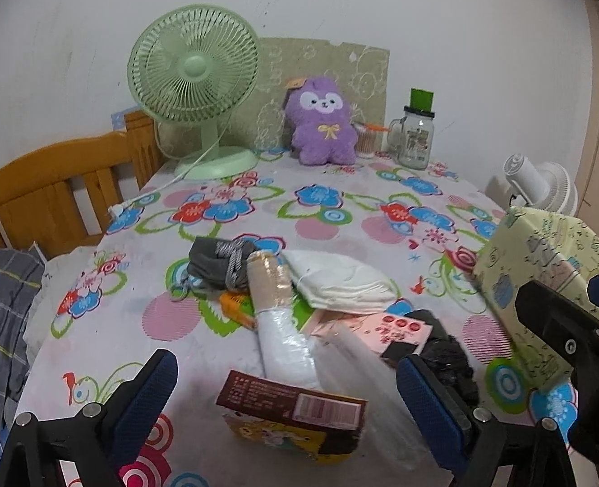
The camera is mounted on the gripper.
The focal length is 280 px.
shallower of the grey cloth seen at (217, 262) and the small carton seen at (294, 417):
The small carton.
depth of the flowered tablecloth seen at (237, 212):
0.38 m.
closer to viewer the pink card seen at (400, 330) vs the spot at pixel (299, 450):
The spot at pixel (299, 450).
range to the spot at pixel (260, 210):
0.38 m.
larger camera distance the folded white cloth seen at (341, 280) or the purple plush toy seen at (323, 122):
The purple plush toy.
